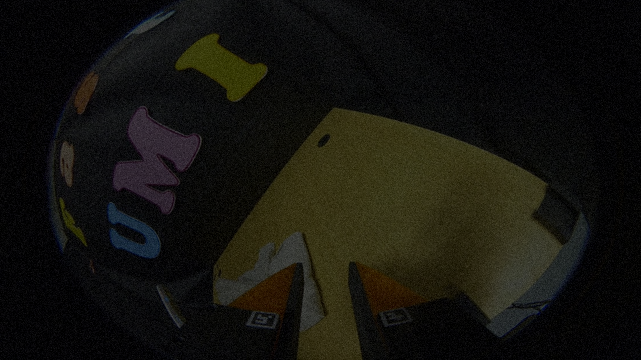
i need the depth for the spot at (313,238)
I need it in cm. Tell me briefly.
Its depth is about 36.9 cm.
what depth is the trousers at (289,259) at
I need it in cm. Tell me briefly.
Looks like 36.5 cm.
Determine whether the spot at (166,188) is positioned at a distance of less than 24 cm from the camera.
no
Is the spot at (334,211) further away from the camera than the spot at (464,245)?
yes
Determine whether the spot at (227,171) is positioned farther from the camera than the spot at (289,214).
yes
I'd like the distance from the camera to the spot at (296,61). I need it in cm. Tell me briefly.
Roughly 48.3 cm from the viewpoint.
